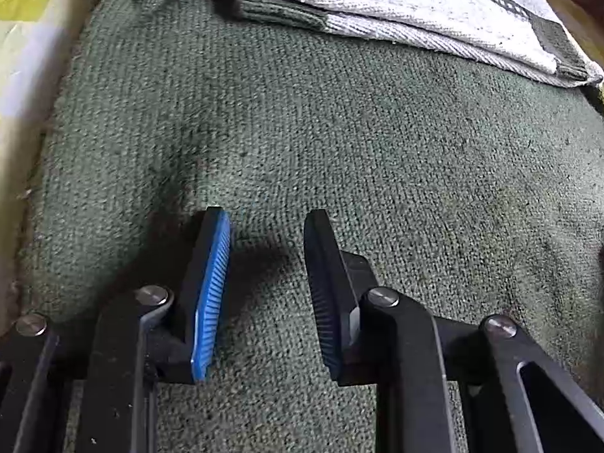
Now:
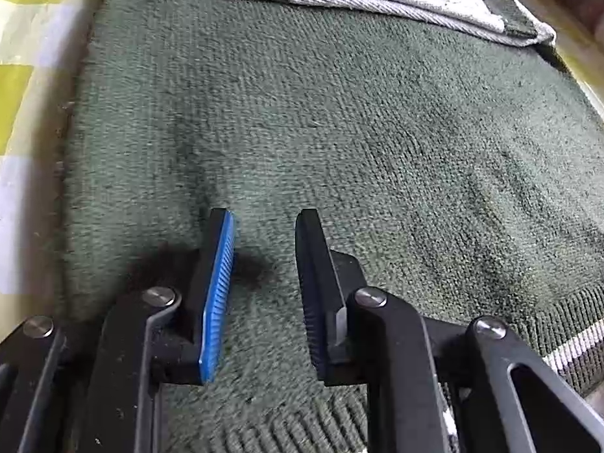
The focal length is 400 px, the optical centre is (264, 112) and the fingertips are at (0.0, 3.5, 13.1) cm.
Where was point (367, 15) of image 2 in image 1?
[411, 51]
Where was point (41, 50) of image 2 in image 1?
[8, 90]
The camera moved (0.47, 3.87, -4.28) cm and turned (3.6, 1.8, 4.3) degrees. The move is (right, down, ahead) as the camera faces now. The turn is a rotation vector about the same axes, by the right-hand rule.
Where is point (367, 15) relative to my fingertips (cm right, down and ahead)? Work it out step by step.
Same point in image 1: (411, 51)
Lens distortion: small
With the camera's turn undone = (411, 51) rotated by (-3.6, -1.8, -4.3) degrees = (392, 67)
Shift in y = 67 - 15 = 52 px
Pixels from centre = 67 - 112 = -45 px
Depth = (focal length * move down - pixels from centre * move ahead) / shift = (400 * 3.87 - (-45) * (-4.28)) / 52 = (1548 - 192.6) / 52 = 1355.4 / 52 = 26.1 cm
Right of the camera ~ 7.1 cm
Down from the camera ~ -6.6 cm
From the fingertips = (right, down, depth) - fingertips = (7.1, -6.6, 26.1) - (0.0, 3.5, 13.1) = (7.1, -10.1, 13.0) cm
Between the fingers? no
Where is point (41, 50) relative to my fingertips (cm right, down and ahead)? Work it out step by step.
Same point in image 1: (8, 90)
Lens distortion: too large to triangulate
Depth by eye ~ 16.9 cm
Right of the camera ~ -10.7 cm
Down from the camera ~ -3.0 cm
From the fingertips = (right, down, depth) - fingertips = (-10.7, -3.0, 16.9) - (0.0, 3.5, 13.1) = (-10.7, -6.5, 3.8) cm
Between the fingers? no
